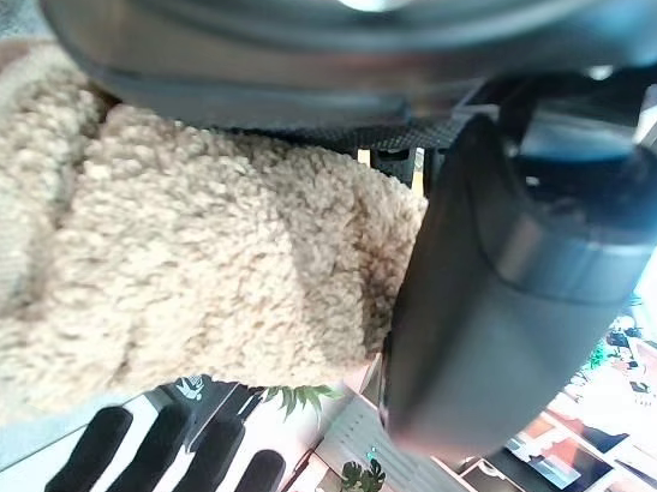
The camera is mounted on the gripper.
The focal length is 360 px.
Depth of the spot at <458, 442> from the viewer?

8.4 cm

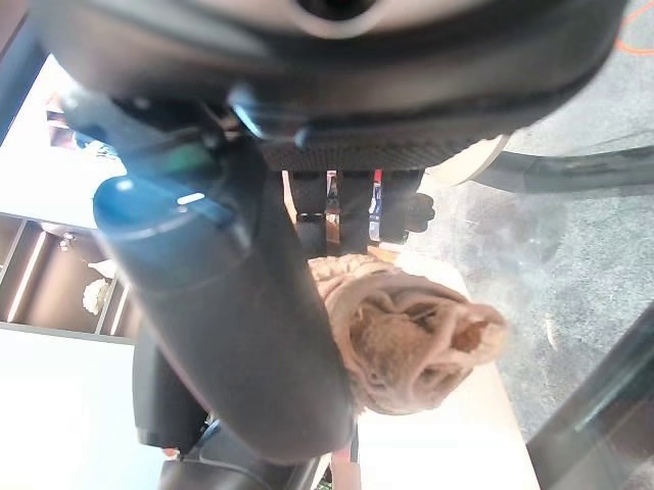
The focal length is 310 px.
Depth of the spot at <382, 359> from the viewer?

9.2 cm

